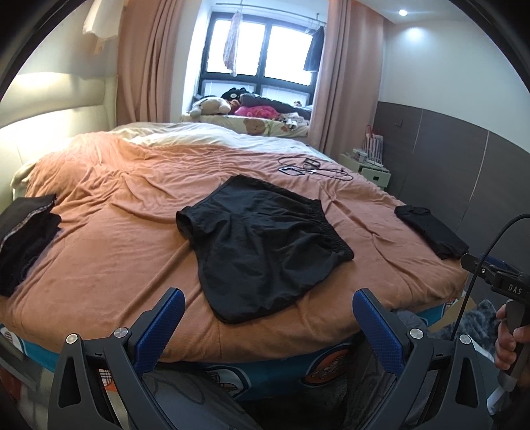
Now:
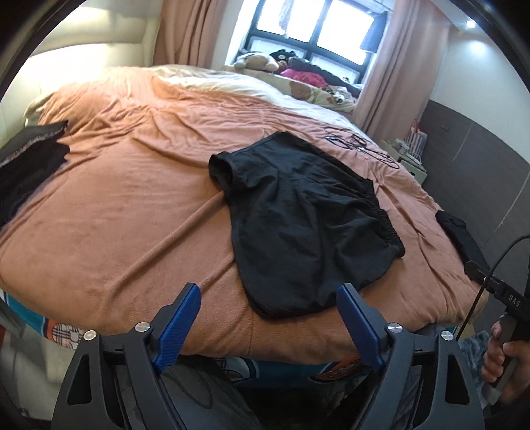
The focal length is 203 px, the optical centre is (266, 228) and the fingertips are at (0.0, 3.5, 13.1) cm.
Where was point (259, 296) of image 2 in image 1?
[219, 309]
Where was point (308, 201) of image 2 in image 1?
[255, 234]
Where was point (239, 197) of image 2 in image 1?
[201, 242]
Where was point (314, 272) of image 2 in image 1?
[260, 286]
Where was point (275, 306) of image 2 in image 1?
[231, 314]
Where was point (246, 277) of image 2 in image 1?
[209, 298]
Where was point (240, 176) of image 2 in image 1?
[199, 226]
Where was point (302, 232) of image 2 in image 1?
[251, 259]
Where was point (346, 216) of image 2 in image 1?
[291, 238]
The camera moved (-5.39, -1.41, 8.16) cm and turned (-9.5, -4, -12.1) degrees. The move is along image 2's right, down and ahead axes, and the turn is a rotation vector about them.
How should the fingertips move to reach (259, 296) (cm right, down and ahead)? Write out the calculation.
Same point in image 1: (219, 309)
Lens distortion: too large to triangulate
Estimated depth ≈ 18.9 cm
Right of the camera ≈ -0.8 cm
Down from the camera ≈ 6.6 cm
Offset = (right, down, depth) - fingertips = (-0.8, 6.6, 18.9) - (0.0, 3.5, 13.1) = (-0.8, 3.1, 5.8) cm
Between the fingers? no
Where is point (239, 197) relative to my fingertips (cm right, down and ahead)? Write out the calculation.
Same point in image 1: (201, 242)
Lens distortion: too large to triangulate
Estimated depth ≈ 29.3 cm
Right of the camera ≈ -4.0 cm
Down from the camera ≈ -4.6 cm
Offset = (right, down, depth) - fingertips = (-4.0, -4.6, 29.3) - (0.0, 3.5, 13.1) = (-4.0, -8.1, 16.2) cm
Between the fingers? no
